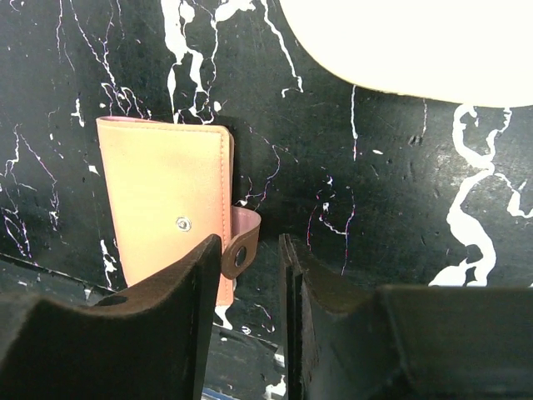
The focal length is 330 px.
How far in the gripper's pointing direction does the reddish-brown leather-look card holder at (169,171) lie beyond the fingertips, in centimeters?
3.6
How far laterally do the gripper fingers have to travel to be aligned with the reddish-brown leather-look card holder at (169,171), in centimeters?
left: 4.0
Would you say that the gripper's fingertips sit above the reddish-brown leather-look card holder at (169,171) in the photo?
no
